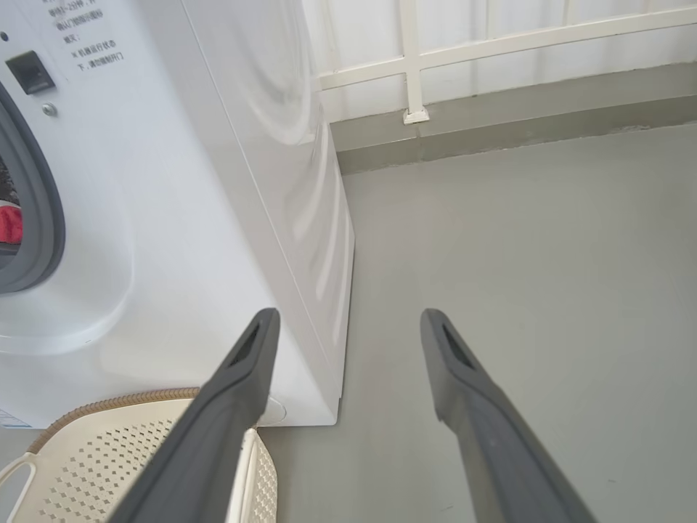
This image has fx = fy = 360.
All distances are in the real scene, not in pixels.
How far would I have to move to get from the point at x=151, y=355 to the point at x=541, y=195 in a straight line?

78.1 cm.

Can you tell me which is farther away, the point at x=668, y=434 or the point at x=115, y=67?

The point at x=668, y=434.

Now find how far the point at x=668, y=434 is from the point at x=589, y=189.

52.2 cm.

